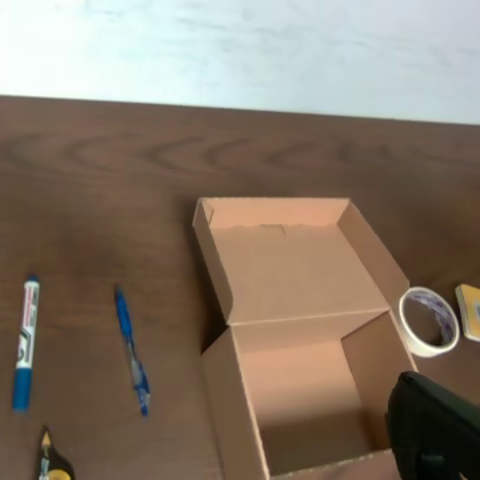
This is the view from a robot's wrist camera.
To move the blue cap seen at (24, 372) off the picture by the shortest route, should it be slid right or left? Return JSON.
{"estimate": "left"}
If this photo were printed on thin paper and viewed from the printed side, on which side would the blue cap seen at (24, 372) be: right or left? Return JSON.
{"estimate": "left"}
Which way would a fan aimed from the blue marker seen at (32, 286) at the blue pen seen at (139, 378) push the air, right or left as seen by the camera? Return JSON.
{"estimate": "right"}
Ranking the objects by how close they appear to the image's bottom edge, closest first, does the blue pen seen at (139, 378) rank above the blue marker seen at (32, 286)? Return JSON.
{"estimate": "yes"}
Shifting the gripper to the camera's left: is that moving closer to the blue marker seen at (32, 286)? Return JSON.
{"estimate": "yes"}
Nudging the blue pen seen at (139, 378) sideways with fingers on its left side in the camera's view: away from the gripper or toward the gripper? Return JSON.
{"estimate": "toward the gripper"}
